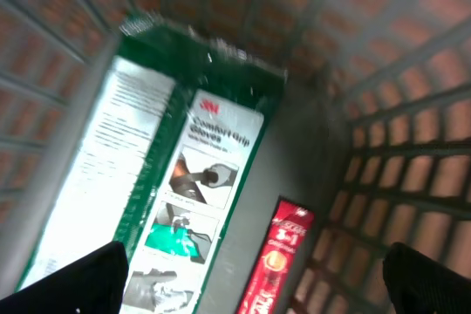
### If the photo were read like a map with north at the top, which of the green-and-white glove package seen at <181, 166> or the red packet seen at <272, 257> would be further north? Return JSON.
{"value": "the green-and-white glove package"}

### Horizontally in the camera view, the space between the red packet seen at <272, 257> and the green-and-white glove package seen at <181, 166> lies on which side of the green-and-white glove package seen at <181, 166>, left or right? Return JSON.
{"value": "right"}

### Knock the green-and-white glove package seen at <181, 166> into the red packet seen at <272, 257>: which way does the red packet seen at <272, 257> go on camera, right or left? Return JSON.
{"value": "right"}

